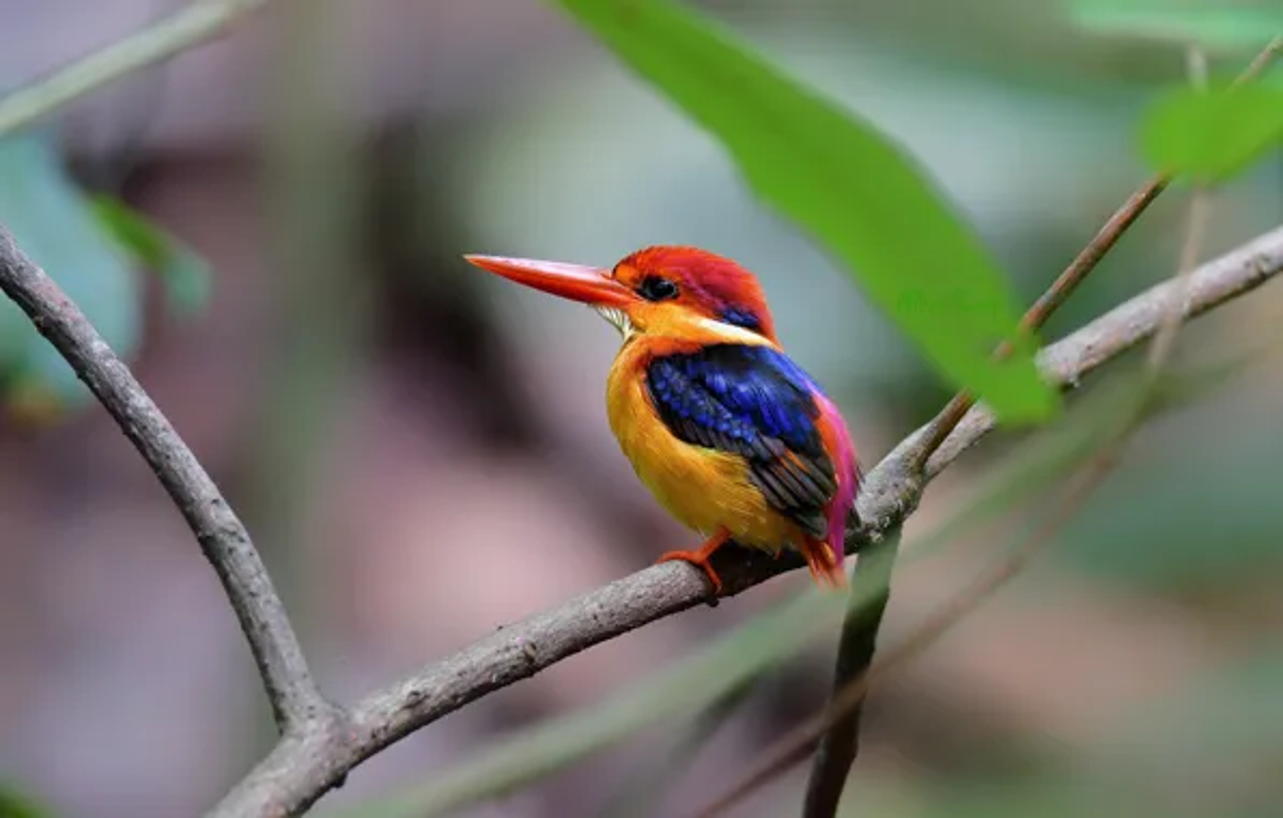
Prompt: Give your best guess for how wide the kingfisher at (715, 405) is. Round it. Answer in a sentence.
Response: It's about 4 cm across.

